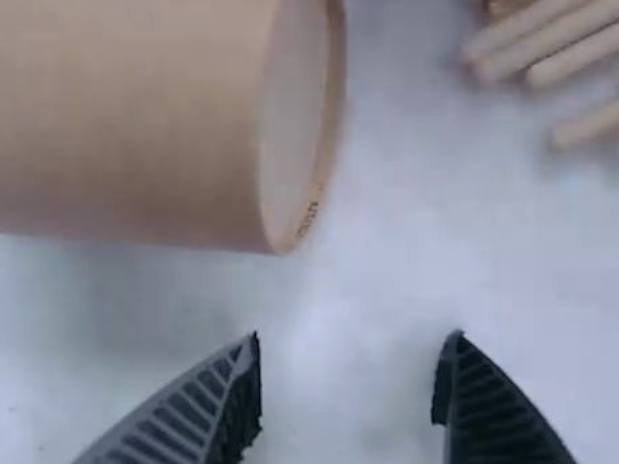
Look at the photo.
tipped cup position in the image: x=95, y=85
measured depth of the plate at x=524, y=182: No plate in view
